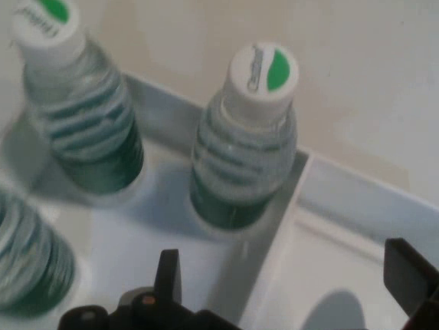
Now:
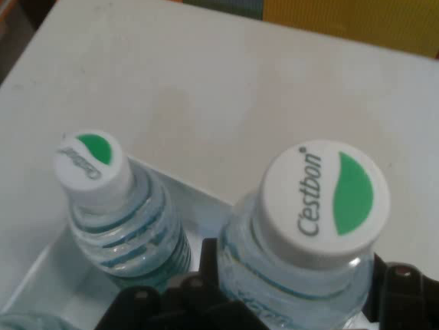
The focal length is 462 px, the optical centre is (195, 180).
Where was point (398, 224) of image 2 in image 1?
[336, 128]
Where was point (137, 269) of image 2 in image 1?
[93, 149]
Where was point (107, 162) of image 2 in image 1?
[63, 21]
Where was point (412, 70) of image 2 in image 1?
out of view
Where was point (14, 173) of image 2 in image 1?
out of view
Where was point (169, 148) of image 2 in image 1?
[121, 56]
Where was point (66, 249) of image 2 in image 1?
[20, 142]
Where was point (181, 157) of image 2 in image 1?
[134, 65]
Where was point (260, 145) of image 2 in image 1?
[211, 55]
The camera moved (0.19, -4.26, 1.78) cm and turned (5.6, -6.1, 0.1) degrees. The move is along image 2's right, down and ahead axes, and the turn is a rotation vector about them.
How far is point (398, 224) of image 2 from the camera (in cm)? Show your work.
Match in image 1: (336, 128)
Lens distortion: small
Corrected for the turn = (336, 128) rotated by (-5.6, 6.1, -0.1) degrees = (391, 172)
Parallax in y = 172 - 224 = -52 px
Pixels from centre = 172 - 180 = -8 px
Depth = (focal length × move down - pixels from centre × move ahead) / parallax = (462 × (-4.26) - (-8) × 1.78) / (-52) = (-1968.12 - (-14.24)) / (-52) = -1953.88 / (-52) = 37.6 cm
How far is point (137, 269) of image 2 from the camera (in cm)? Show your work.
Match in image 1: (93, 149)
Lens distortion: small
Corrected for the turn = (93, 149) rotated by (-5.6, 6.1, -0.1) degrees = (144, 195)
Parallax in y = 195 - 269 = -74 px
Pixels from centre = 195 - 180 = 15 px
Depth = (focal length × move down - pixels from centre × move ahead) / parallax = (462 × (-4.26) - 15 × 1.78) / (-74) = (-1968.12 - 26.7) / (-74) = -1994.82 / (-74) = 27.0 cm
